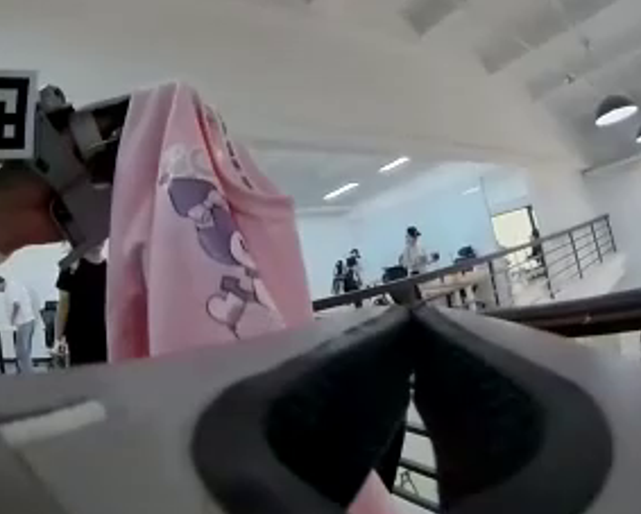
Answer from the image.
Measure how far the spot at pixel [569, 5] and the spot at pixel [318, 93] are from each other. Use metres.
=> ~3.48 metres
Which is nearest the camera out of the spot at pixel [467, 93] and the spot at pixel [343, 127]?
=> Closer: the spot at pixel [343, 127]
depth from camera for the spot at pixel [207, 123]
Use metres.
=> Roughly 0.30 metres.
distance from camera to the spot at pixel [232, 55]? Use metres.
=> Roughly 2.36 metres from the viewpoint.
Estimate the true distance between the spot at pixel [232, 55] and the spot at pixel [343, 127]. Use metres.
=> About 1.10 metres.
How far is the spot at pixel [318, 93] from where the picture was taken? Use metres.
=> 2.71 metres from the camera.
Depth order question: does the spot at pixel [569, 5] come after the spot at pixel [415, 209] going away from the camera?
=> No.
